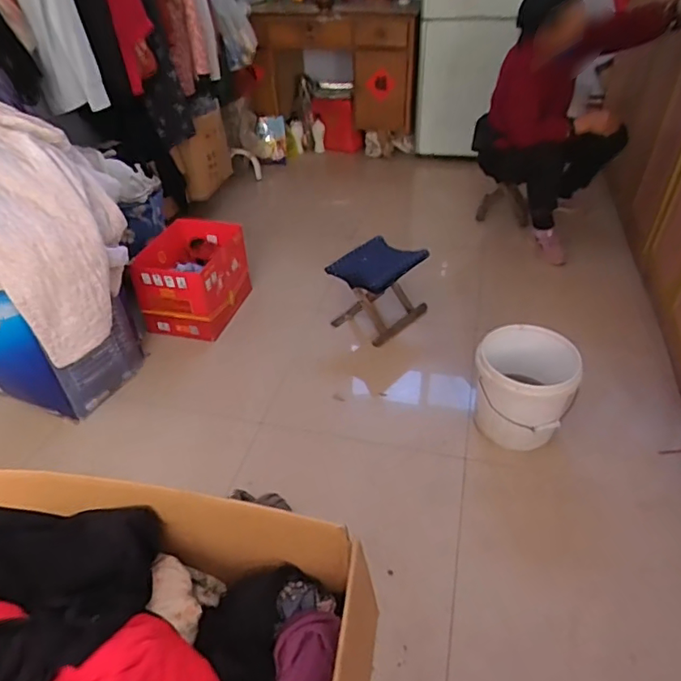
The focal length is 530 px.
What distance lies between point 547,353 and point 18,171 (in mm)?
1383

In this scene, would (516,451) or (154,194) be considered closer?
(516,451)

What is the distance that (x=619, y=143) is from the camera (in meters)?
1.947

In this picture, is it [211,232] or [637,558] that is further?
[211,232]

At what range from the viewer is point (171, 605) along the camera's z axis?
528mm

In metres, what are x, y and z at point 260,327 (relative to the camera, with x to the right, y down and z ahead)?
(-0.272, -0.046, 1.789)

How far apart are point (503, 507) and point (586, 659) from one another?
33.7 centimetres

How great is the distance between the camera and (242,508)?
526 millimetres

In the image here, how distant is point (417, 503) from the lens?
1.226 metres

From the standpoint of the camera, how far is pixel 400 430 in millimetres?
1463

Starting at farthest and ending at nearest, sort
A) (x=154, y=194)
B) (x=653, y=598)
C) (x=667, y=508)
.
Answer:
(x=154, y=194) > (x=667, y=508) > (x=653, y=598)

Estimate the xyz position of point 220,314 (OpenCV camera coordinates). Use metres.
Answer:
(-0.398, -0.085, 1.751)

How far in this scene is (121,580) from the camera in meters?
0.510

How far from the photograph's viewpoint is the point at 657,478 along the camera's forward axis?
1295 millimetres

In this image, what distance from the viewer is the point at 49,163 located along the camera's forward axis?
4.363 ft

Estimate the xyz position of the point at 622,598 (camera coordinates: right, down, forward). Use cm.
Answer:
(58.8, 53.9, 109.6)

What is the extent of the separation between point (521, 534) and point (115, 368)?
1186 mm

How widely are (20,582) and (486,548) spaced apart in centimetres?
94.2

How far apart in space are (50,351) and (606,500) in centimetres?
145.8

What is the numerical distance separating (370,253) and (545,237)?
2.593 feet

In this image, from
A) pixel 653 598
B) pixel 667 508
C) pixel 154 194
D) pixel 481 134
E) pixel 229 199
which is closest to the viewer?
pixel 653 598

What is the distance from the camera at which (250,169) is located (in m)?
2.586

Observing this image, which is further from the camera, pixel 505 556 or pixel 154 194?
pixel 154 194
